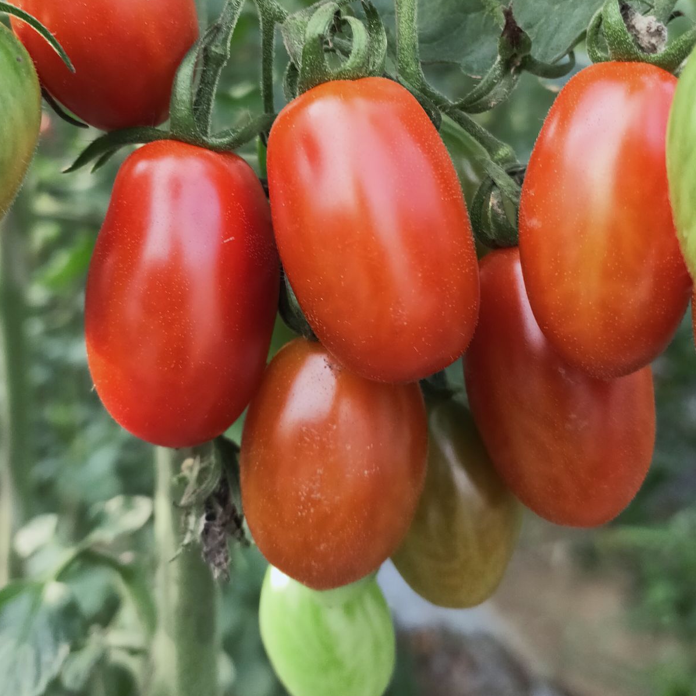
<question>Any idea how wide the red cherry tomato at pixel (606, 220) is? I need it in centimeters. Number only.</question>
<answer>2</answer>
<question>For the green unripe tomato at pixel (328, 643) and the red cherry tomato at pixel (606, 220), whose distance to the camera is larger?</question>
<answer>green unripe tomato</answer>
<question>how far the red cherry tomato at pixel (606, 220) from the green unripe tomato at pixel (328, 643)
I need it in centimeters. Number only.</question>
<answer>10</answer>
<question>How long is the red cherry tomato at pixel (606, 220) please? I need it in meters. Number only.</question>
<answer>0.04</answer>
